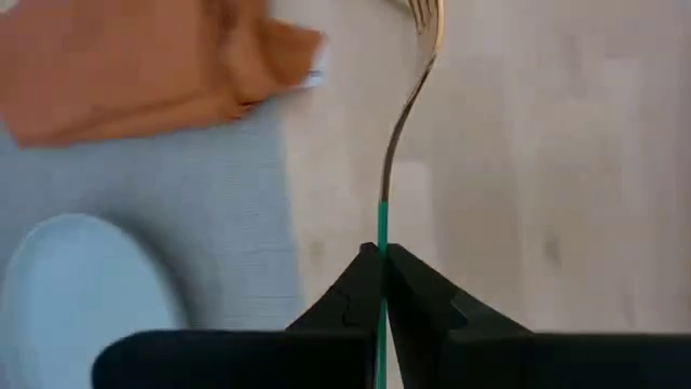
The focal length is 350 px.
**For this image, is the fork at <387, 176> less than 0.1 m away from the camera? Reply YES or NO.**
NO

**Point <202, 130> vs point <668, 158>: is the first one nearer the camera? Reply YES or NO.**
NO

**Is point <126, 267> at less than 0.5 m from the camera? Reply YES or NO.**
YES

